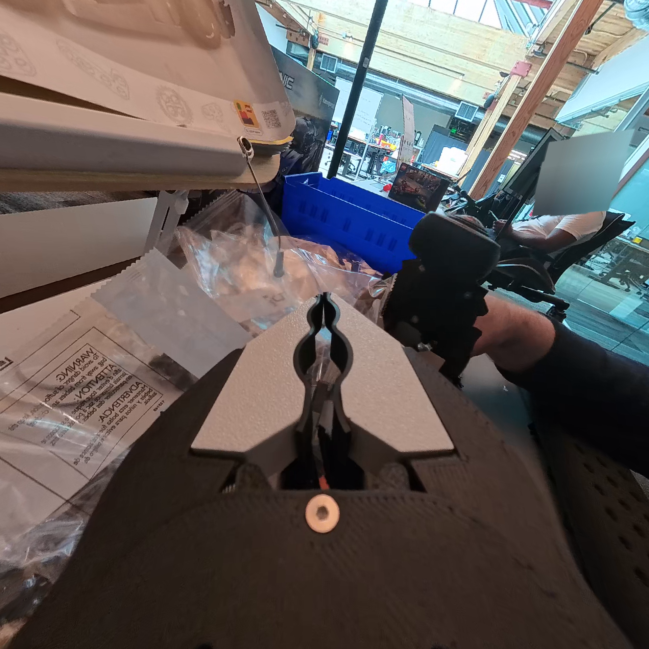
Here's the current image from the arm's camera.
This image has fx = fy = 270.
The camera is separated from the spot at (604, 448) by 0.289 m.
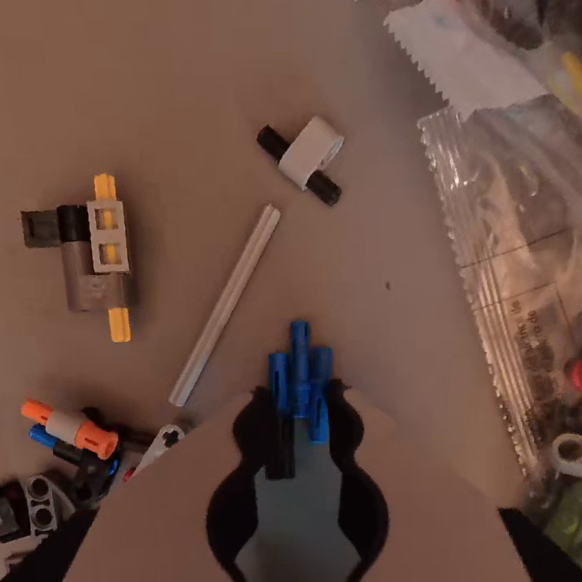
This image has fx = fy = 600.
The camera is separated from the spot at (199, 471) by 0.097 m.
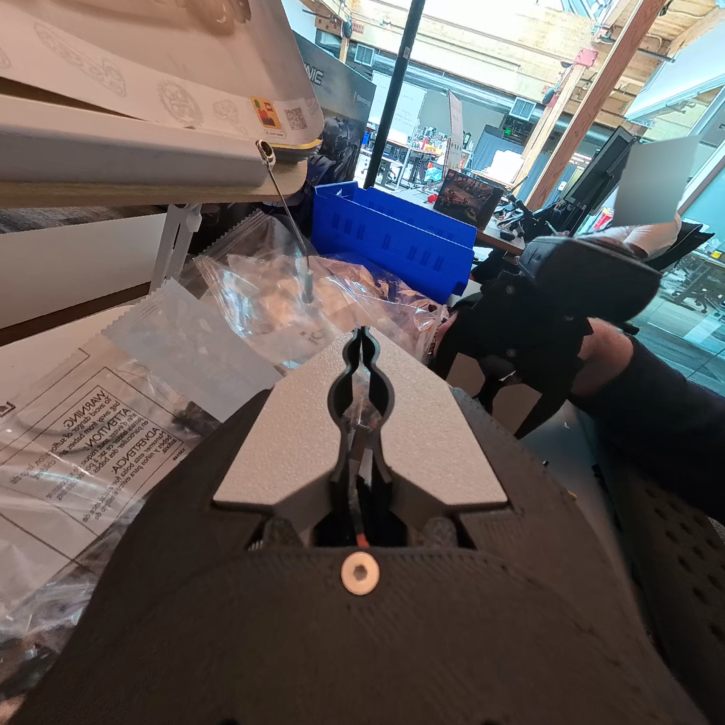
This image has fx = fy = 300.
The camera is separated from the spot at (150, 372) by 0.237 m.
